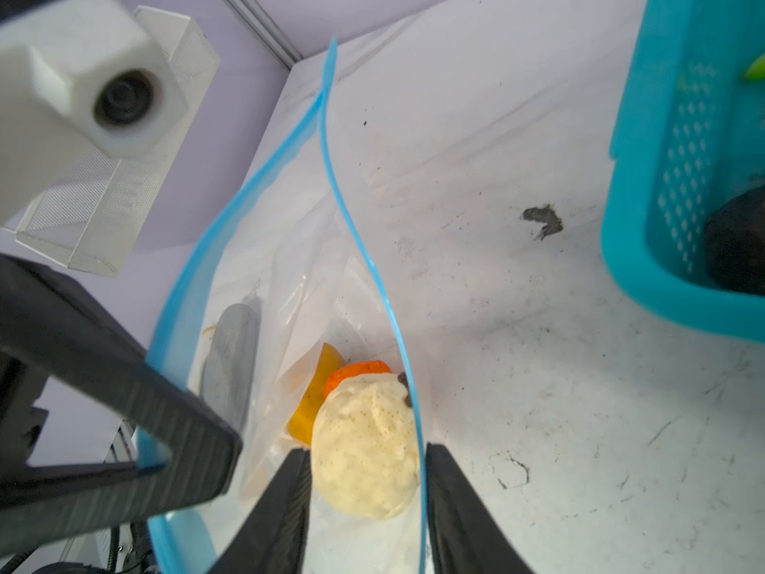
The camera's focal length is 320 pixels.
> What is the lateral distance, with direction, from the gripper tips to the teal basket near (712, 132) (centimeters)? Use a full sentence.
In the left-right direction, the teal basket near (712, 132) is displaced from the claw by 19.1 centimeters to the right.
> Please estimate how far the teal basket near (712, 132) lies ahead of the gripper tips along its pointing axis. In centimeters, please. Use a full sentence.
Moving straight along its axis, the tool tip reaches the level of the teal basket near (712, 132) after 12.4 centimeters.
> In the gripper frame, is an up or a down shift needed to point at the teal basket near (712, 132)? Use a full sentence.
In the gripper's frame, the vertical direction toward the teal basket near (712, 132) is up.
